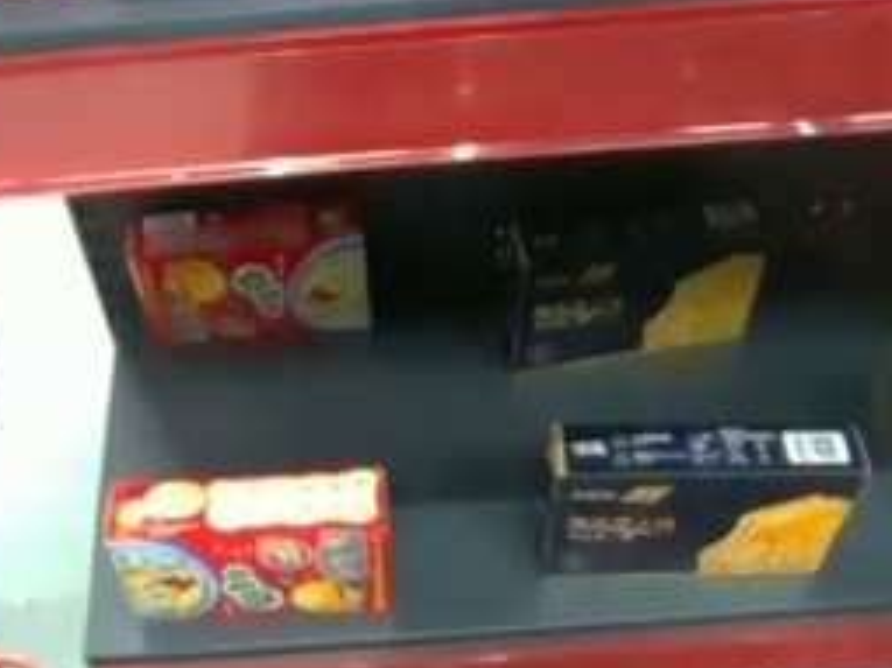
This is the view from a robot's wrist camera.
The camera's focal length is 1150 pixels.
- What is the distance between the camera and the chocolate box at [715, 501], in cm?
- 65.8 cm
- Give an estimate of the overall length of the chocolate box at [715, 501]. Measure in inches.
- 6.6 in
